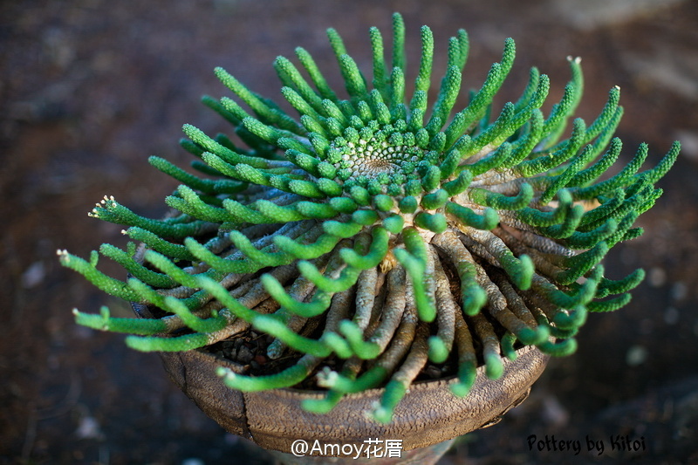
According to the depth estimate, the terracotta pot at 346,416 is 0.361 m from the camera.
